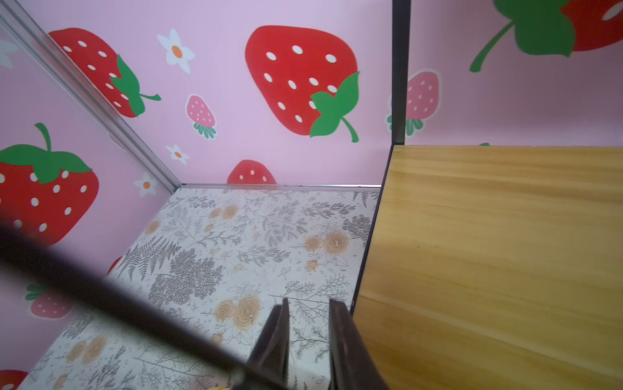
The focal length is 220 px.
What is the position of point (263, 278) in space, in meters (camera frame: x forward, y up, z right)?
(0.366, -0.136, -0.073)

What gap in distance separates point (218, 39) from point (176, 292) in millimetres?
408

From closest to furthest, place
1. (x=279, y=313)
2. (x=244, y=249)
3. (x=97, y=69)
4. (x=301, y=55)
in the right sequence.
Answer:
(x=279, y=313)
(x=301, y=55)
(x=244, y=249)
(x=97, y=69)

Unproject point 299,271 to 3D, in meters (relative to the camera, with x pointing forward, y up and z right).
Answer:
(0.356, -0.122, -0.013)

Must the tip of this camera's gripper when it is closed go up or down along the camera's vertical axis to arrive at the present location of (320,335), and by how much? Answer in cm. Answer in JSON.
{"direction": "down", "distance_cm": 12.5}

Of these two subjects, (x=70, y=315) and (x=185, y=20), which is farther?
(x=70, y=315)

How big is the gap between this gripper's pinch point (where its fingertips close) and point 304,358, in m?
0.23

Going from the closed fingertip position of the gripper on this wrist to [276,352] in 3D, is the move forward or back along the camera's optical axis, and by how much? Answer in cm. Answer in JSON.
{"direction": "back", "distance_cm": 2.5}

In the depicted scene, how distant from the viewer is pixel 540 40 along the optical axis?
0.24 meters

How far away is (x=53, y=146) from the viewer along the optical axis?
0.44 m

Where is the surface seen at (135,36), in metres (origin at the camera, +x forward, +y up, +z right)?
(0.372, 0.246, -0.294)

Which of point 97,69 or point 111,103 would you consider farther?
point 111,103

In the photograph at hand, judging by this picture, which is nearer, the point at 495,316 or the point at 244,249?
the point at 495,316

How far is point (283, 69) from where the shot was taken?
34.2 centimetres

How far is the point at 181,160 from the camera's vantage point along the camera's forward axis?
585 mm

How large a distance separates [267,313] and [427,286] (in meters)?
0.27

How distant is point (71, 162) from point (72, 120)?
8.5 cm

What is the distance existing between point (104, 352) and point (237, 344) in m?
0.25

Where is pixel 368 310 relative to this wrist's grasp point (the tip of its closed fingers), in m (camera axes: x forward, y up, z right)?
(0.031, -0.013, 0.035)

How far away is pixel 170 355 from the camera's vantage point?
1.069 feet

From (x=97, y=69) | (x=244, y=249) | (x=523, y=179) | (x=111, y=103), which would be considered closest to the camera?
(x=523, y=179)

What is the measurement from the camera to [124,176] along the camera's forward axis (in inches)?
22.02

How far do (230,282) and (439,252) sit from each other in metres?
0.34

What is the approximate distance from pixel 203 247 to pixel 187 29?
36.2 centimetres

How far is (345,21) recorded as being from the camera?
27.6 cm

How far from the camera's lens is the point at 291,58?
32.8cm

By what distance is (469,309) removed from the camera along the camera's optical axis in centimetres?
11.4
